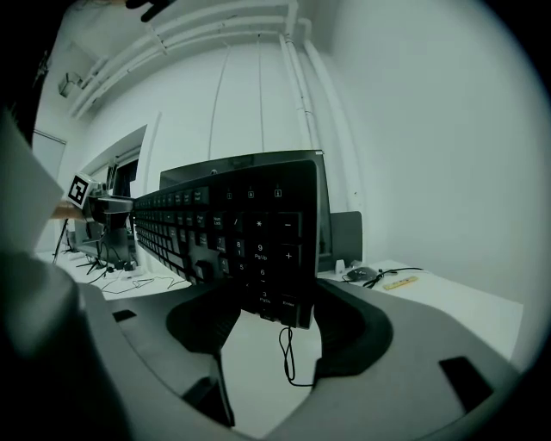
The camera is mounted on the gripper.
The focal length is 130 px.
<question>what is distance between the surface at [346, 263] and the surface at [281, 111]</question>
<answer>906 mm</answer>
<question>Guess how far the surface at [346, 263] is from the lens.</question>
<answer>503 mm</answer>
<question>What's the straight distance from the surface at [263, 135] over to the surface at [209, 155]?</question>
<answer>320 mm</answer>
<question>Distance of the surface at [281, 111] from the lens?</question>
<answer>674 mm</answer>
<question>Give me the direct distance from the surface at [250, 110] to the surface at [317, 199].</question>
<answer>895 mm</answer>
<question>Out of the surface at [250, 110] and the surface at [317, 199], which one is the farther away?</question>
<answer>The surface at [250, 110]</answer>
